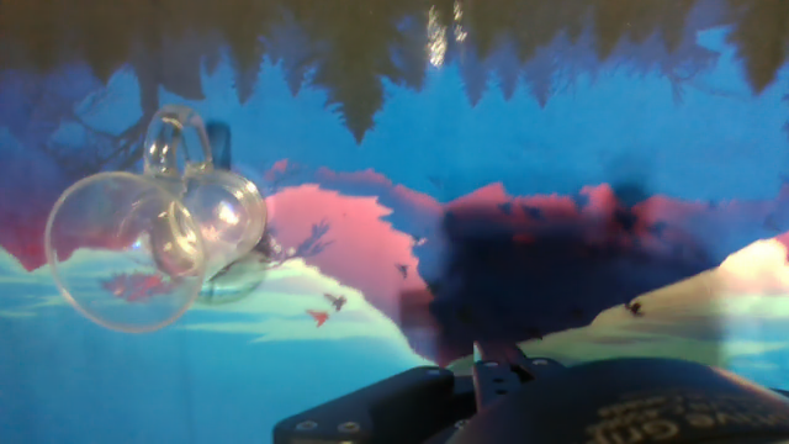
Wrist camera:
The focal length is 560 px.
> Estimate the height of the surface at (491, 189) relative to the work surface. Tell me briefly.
The surface at (491, 189) is 0.000 metres above the work surface.
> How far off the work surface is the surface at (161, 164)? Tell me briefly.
Relative to the work surface, the height of the surface at (161, 164) is 0.092 metres.
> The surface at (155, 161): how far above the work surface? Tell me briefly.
The surface at (155, 161) is 0.093 metres above the work surface.
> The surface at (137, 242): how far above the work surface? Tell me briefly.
The surface at (137, 242) is 0.049 metres above the work surface.
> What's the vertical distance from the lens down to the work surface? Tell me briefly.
The lens's height over the work surface is 0.416 metres.
